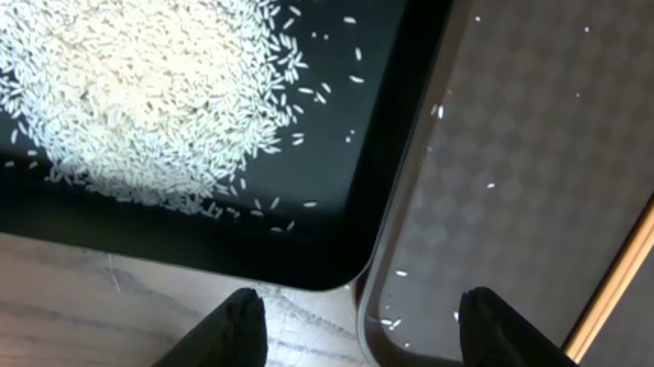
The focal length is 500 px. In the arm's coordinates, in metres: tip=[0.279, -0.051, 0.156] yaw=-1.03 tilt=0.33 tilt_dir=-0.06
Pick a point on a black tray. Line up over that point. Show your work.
Black tray: at (392, 94)
Where the gripper would land: (296, 147)
Offset right in the picture ≈ 0.048 m
Offset up in the picture ≈ 0.027 m
Picture right, in the arm's axes = (cos(yaw), sin(yaw)) = (cos(-1.03), sin(-1.03)) = (0.515, -0.857)
Picture up, in the arm's axes = (-sin(yaw), cos(yaw)) = (0.857, 0.515)
Move = offset right × picture right + offset up × picture up = 0.048 × (0.515, -0.857) + 0.027 × (0.857, 0.515) = (0.048, -0.027) m
Goal = tip + move = (0.279, -0.051) + (0.048, -0.027) = (0.327, -0.078) m
Length of the move = √(0.048² + (-0.027)²) = 0.055 m
Already lined up (within 0.02 m)? 0.055 ≥ 0.02, so no
